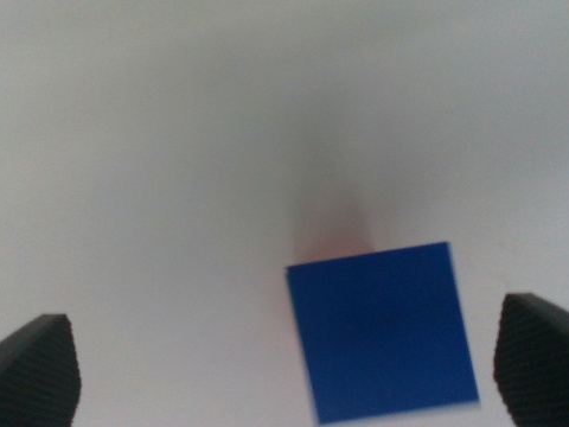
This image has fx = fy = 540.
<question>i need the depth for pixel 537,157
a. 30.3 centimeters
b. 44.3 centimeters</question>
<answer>a. 30.3 centimeters</answer>
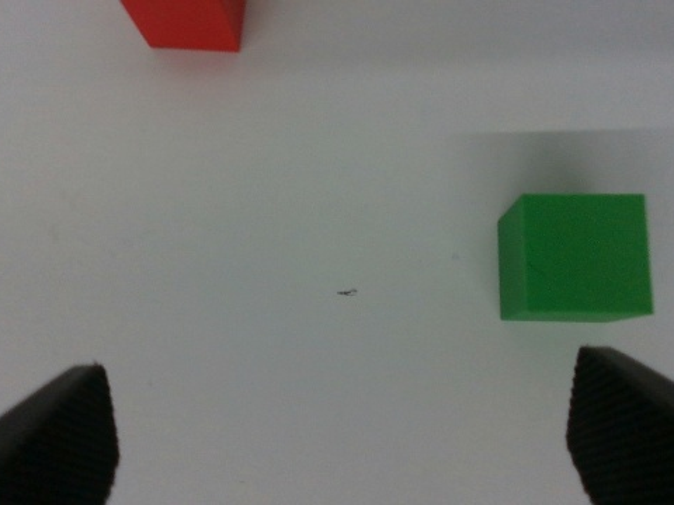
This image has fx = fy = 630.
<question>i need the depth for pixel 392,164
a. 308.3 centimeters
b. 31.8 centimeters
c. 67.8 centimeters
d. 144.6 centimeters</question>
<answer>b. 31.8 centimeters</answer>
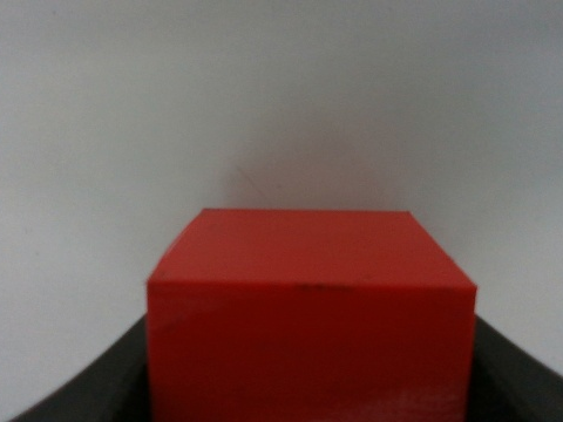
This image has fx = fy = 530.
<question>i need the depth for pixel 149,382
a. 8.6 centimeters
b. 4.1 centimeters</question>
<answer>a. 8.6 centimeters</answer>
